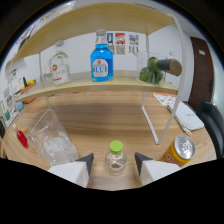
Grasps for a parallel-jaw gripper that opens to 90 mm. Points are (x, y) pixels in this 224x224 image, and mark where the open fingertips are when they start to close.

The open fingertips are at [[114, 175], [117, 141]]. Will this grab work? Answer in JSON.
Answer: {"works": true}

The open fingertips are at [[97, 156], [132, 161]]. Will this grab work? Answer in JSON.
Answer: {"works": true}

